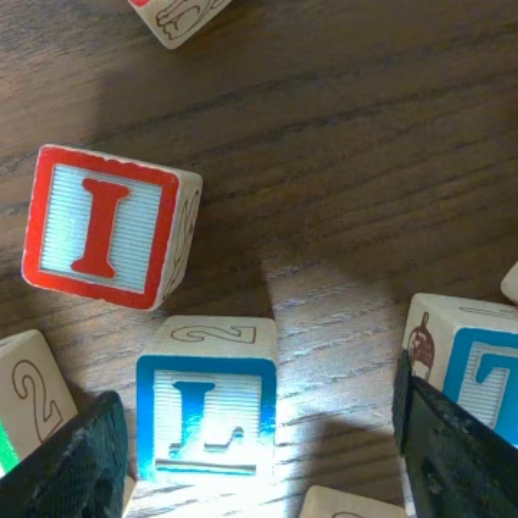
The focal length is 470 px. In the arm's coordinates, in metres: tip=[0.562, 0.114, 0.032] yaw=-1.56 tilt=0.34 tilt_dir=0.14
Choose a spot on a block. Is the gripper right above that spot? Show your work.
Block: at (114, 207)
Spot straight below the gripper: (251, 418)
Offset right in the image ≈ -0.028 m
Offset up in the image ≈ 0.044 m
Image right, in the arm's axes = (cos(yaw), sin(yaw)) = (cos(-1.56), sin(-1.56)) = (0.011, -1.000)
Image up, in the arm's axes = (-sin(yaw), cos(yaw)) = (1.000, 0.011)
Move = offset right · image right + offset up · image up = -0.028 · (0.011, -1.000) + 0.044 · (1.000, 0.011) = (0.044, 0.028) m
Goal = tip + move = (0.562, 0.114) + (0.044, 0.028) = (0.606, 0.142) m
Length of the move = √(0.044² + 0.028²) = 0.052 m
Lined up (within 0.02 m)? 0.052 ≥ 0.02, so no
